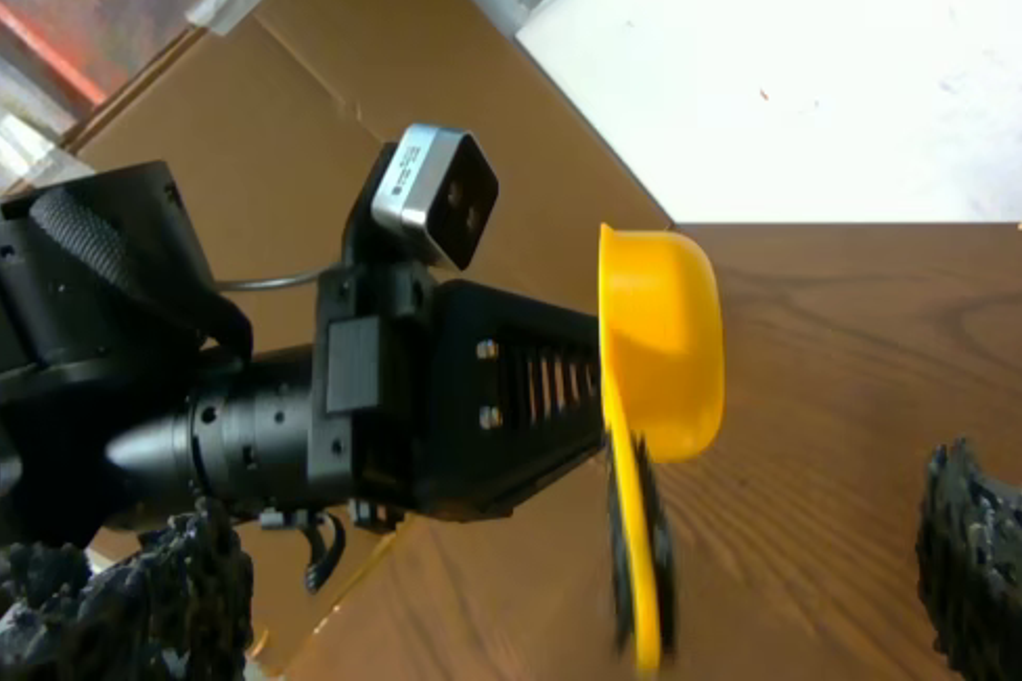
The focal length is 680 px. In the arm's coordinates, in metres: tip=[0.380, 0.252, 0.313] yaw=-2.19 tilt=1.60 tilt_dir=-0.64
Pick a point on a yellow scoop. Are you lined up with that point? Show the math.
Yellow scoop: at (662, 359)
Spot straight below the gripper: below the picture
Offset right in the picture ≈ 0.016 m
Offset up in the picture ≈ 0.062 m
Picture right, in the arm's axes = (cos(yaw), sin(yaw)) = (cos(-2.19), sin(-2.19)) = (-0.580, -0.814)
Picture up, in the arm's axes = (-sin(yaw), cos(yaw)) = (0.814, -0.580)
Move = offset right × picture right + offset up × picture up = 0.016 × (-0.580, -0.814) + 0.062 × (0.814, -0.580) = (0.041, -0.049) m
Target = tip + move = (0.380, 0.252) + (0.041, -0.049) = (0.421, 0.203) m
Distance to move = √(0.041² + (-0.049)²) = 0.064 m
Lined up (within 0.02 m)? 0.064 ≥ 0.02, so no
